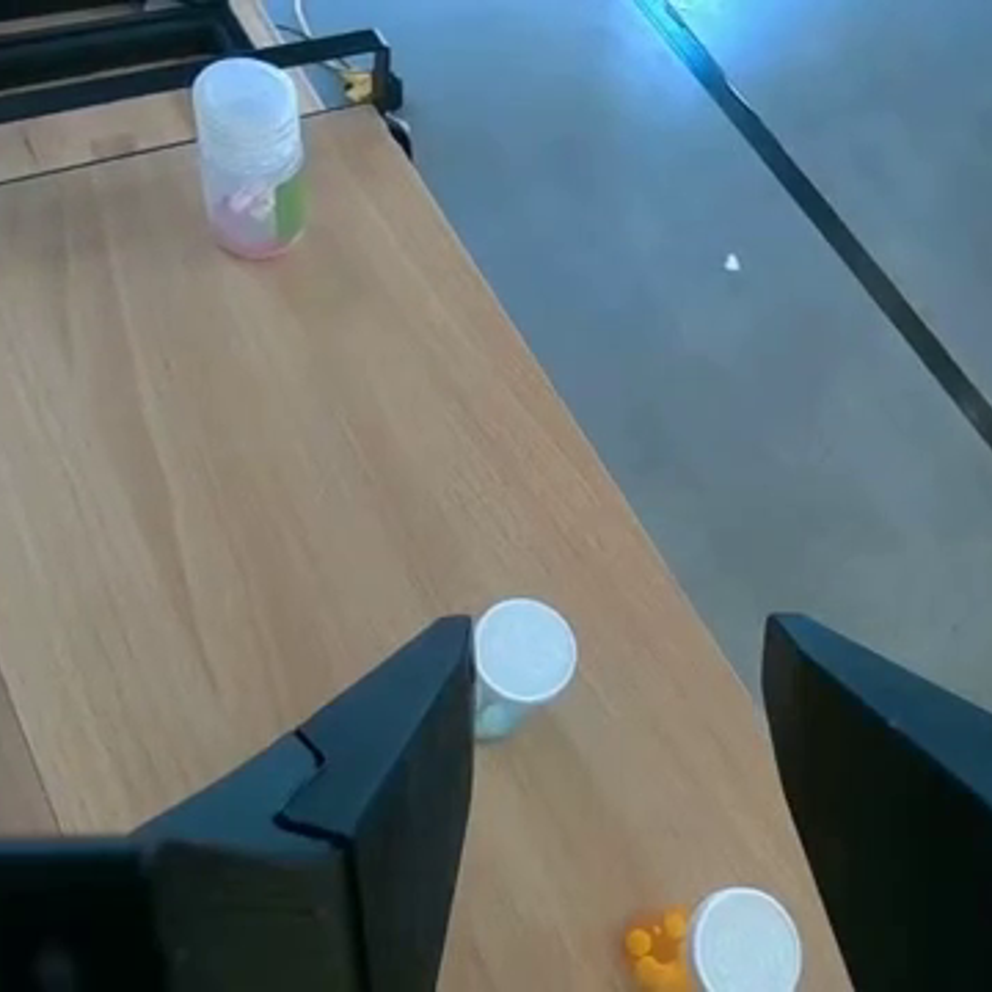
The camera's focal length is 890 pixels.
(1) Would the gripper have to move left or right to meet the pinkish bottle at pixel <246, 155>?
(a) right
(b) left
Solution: (b)
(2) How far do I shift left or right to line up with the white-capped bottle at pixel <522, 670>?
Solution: Left: 1.8 cm.
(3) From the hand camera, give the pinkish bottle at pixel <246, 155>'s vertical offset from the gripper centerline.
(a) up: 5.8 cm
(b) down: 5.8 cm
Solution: (a)
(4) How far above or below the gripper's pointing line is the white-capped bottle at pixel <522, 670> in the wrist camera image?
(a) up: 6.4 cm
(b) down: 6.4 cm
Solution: (b)
